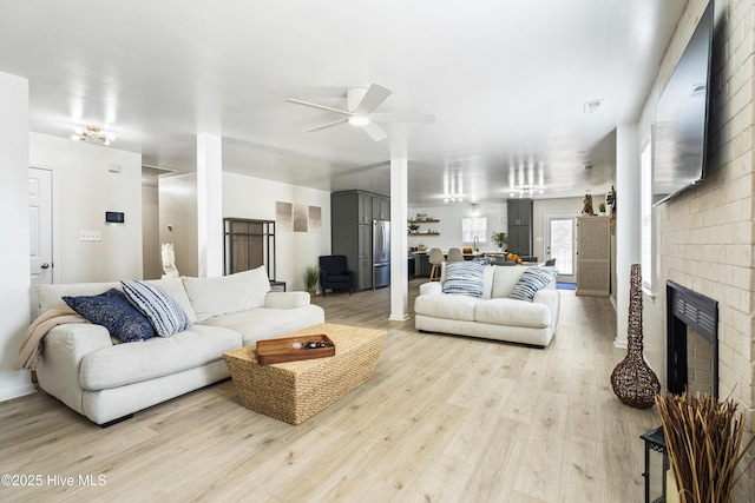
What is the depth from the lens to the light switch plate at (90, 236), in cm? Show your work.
Edge pixels: (79, 236), (101, 236)
True size parallel to the image plane ≈ 28.6 cm
Apparent size = 101 - 79 = 22 px
Focal length ≈ 360 px
Distance from the camera = focal length × true size / apparent size = 360 × 28.6 / 22 = 468.0 cm
